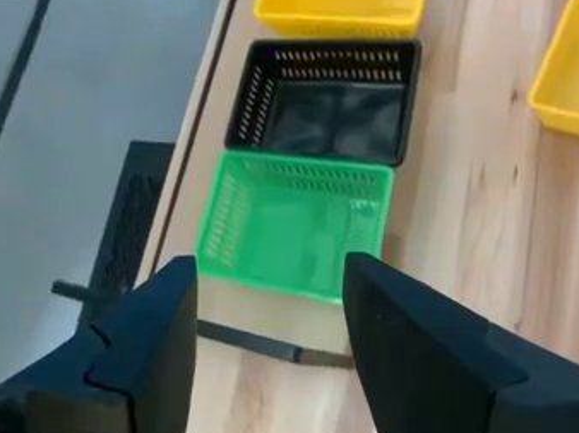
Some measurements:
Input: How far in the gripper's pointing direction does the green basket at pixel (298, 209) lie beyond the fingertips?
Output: Ignoring sideways offset, the green basket at pixel (298, 209) is ahead of the fingertips along the gripper's axis by 0.383 m.
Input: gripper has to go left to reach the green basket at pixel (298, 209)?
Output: No.
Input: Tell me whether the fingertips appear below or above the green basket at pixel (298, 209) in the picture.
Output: The fingertips appear below the green basket at pixel (298, 209) in the picture.
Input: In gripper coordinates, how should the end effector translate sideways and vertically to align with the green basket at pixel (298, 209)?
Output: The in-plane displacement from the gripper axis to the green basket at pixel (298, 209) amounts to 0.064 m to the right and 0.144 m down.
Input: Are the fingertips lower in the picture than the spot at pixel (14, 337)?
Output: No.
